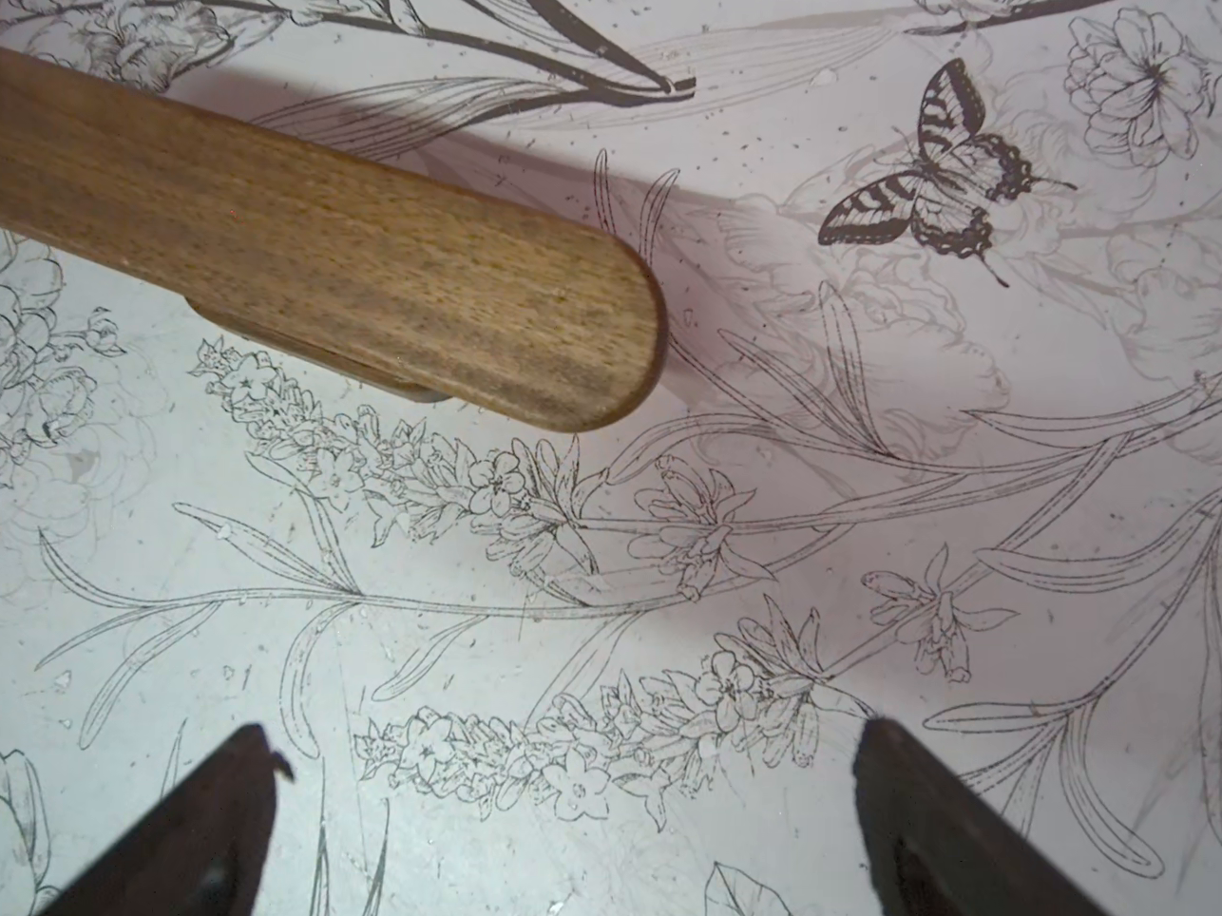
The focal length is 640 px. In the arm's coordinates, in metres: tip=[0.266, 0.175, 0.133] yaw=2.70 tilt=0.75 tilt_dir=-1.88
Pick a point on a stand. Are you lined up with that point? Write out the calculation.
Stand: at (259, 233)
Where the gripper would land if it went straight down: (614, 670)
Offset right in the picture ~ -0.090 m
Offset up in the picture ~ 0.110 m
Picture right, in the arm's axes = (cos(yaw), sin(yaw)) = (cos(2.70), sin(2.70)) = (-0.904, 0.427)
Picture up, in the arm's axes = (-sin(yaw), cos(yaw)) = (-0.427, -0.904)
Move = offset right * picture right + offset up * picture up = -0.090 * (-0.904, 0.427) + 0.110 * (-0.427, -0.904) = (0.034, -0.138) m
Goal = tip + move = (0.266, 0.175) + (0.034, -0.138) = (0.300, 0.037) m
Distance to move = sqrt(0.034**2 + (-0.138)**2) = 0.142 m
Lined up (within 0.02 m)? 0.142 >= 0.02, so no
